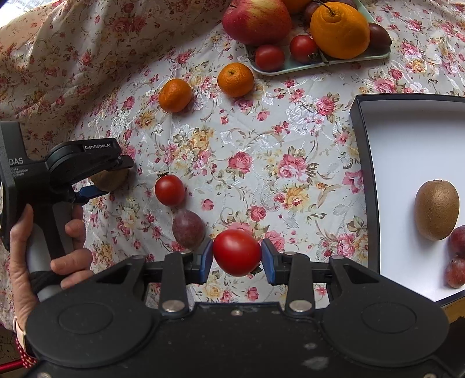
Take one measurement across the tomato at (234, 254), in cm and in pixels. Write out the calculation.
Physical size ~ 2.7 cm
Edges: (221, 268), (251, 236)
Apparent size = sqrt((251 - 221)**2 + (268 - 236)**2) = 44 px
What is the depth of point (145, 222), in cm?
26.0
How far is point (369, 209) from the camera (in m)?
0.175
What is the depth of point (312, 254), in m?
0.202
